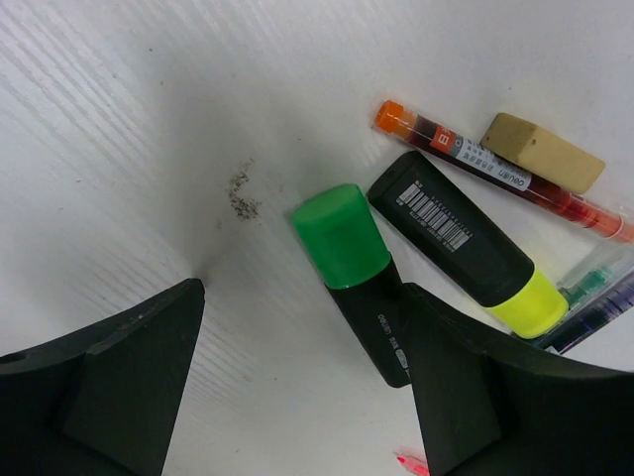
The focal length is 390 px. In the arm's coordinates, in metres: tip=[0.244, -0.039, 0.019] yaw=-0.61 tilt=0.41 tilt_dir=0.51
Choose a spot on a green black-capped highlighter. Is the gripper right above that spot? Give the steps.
Green black-capped highlighter: at (335, 225)
Where the gripper would land: (296, 278)
Error right in the image ≈ 0.011 m
Error up in the image ≈ 0.031 m
Image right, in the arm's axes = (cos(yaw), sin(yaw)) = (cos(-0.61), sin(-0.61)) = (0.820, -0.573)
Image up, in the arm's axes = (-sin(yaw), cos(yaw)) = (0.573, 0.820)
Move = error right * image right + error up * image up = 0.011 * (0.820, -0.573) + 0.031 * (0.573, 0.820) = (0.027, 0.019) m
Target = tip + move = (0.244, -0.039) + (0.027, 0.019) = (0.271, -0.020) m
Distance to move = sqrt(0.027^2 + 0.019^2) = 0.033 m
Lined up (within 0.02 m)? 0.033 >= 0.02, so no
